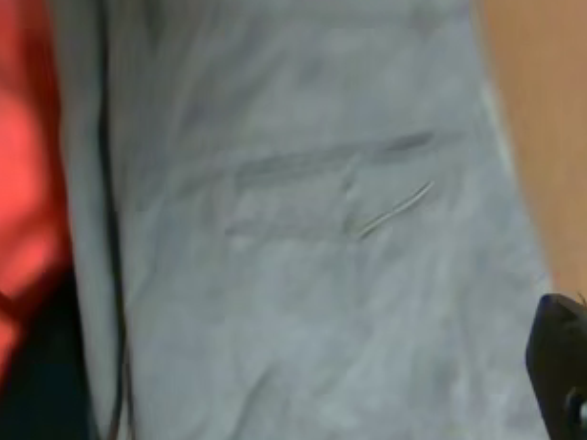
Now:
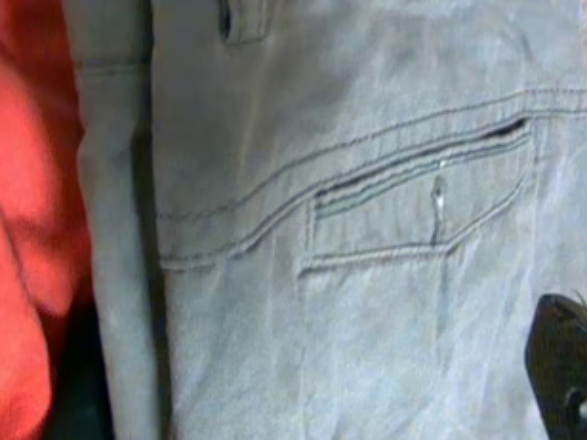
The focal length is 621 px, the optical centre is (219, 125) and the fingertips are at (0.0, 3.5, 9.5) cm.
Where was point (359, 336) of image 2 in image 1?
[282, 293]
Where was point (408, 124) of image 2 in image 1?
[315, 130]
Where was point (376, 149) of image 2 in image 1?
[287, 145]
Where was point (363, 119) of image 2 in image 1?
[273, 120]
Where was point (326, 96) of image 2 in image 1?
[240, 100]
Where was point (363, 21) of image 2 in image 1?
[269, 53]
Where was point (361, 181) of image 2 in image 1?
[275, 169]
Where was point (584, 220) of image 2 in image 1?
[495, 227]
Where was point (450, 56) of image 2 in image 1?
[349, 83]
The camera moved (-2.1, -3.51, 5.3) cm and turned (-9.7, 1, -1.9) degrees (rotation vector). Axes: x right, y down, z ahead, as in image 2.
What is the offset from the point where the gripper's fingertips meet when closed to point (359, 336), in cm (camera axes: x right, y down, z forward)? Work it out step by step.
Same point in image 1: (282, 293)
Lens distortion: small
Without the rotation = (282, 293) rotated by (9.7, -1, 1.9) degrees = (266, 186)
Parallax in y = 186 − 336 = -150 px
Pixels from centre = 186 − 125 = 61 px
Depth = (focal length × move down − pixels from centre × move ahead) / parallax = (621 × (-3.51) − 61 × 5.3) / (-150) = (-2179.71 − 323.3) / (-150) = -2503.01 / (-150) = 16.7 cm
Right of the camera = (x − centre x) × depth / focal length = (359 − 219) × 16.7 / 621 = 3.8 cm
Down from the camera = (y − centre y) × depth / focal length = (336 − 125) × 16.7 / 621 = 5.7 cm
From the fingertips = (right, down, depth) − fingertips = (3.8, 5.7, 16.7) − (0.0, 3.5, 9.5) = (3.8, 2.2, 7.2) cm
Between the fingers? no
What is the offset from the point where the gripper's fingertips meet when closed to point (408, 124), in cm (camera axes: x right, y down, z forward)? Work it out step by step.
Same point in image 1: (315, 130)
Lens distortion: small
Without the rotation = (315, 130) rotated by (9.7, -1, 1.9) degrees = (307, 27)
Parallax in x = 307 − 408 = -101 px
Pixels from centre = 307 − 219 = 88 px
Depth = (focal length × move right − pixels from centre × move ahead) / parallax = (621 × (-2.1) − 88 × 5.3) / (-101) = (-1304.1 − 466.4) / (-101) = -1770.5 / (-101) = 17.5 cm
Right of the camera = (x − centre x) × depth / focal length = (408 − 219) × 17.5 / 621 = 5.3 cm
Down from the camera = (y − centre y) × depth / focal length = (124 − 125) × 17.5 / 621 = 0.0 cm
From the fingertips = (right, down, depth) − fingertips = (5.3, 0.0, 17.5) − (0.0, 3.5, 9.5) = (5.3, -3.5, 8.0) cm
Between the fingers? no
